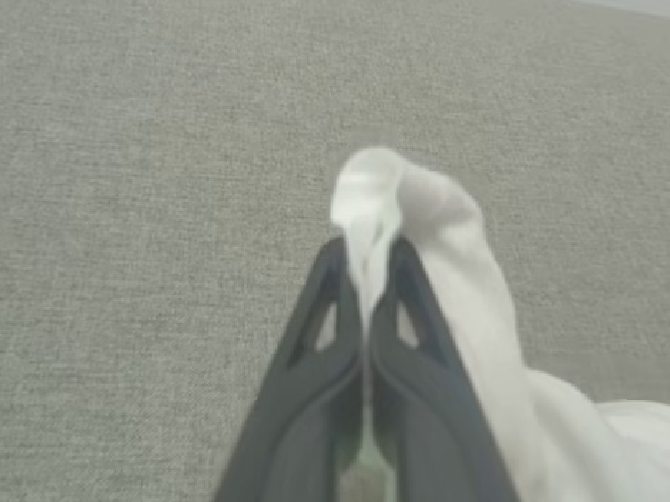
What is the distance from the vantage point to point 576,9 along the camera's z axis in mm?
431

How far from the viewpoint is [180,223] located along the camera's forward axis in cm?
24.2

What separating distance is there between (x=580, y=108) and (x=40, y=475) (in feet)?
0.91

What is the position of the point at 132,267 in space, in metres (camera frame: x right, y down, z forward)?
(-0.063, 0.005, 0.228)

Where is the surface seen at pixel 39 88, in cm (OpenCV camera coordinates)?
(-11.5, -6.4, 27.9)

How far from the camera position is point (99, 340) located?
0.21m

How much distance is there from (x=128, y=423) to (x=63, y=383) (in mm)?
22

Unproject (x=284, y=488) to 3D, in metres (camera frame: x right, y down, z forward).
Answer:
(-0.005, 0.022, 0.066)

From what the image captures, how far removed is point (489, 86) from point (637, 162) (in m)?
0.08

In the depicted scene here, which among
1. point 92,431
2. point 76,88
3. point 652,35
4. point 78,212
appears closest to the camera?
point 92,431

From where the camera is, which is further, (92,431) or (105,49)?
(105,49)

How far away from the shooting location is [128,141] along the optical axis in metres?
0.27

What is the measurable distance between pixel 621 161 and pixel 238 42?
18.5 cm

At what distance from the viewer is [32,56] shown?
0.29 m

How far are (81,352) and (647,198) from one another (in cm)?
22.9

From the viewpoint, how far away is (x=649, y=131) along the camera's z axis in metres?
0.33

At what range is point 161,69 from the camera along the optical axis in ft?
0.99

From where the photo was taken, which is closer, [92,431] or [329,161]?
[92,431]

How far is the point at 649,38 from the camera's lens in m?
0.42

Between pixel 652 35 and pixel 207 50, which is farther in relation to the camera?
pixel 652 35

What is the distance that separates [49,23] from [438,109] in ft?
0.58

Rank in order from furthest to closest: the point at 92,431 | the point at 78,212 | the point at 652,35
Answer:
1. the point at 652,35
2. the point at 78,212
3. the point at 92,431

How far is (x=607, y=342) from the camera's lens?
0.780 feet
